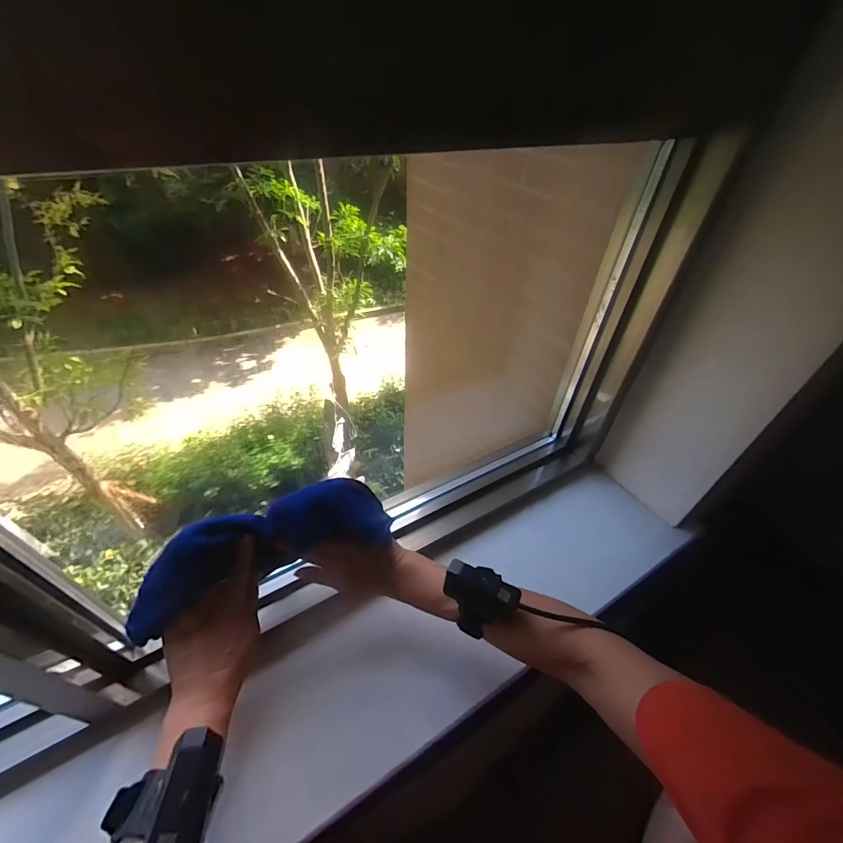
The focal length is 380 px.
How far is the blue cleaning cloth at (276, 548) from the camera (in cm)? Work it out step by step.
Endpoints: (125, 632), (392, 519)
Physical size ~ 29.7 cm
Size in the image = sqrt((392 - 125)**2 + (632 - 519)**2) = 290 px
Depth = focal length * physical size / size in the image = 380 * 29.7 / 290 = 38.9 cm
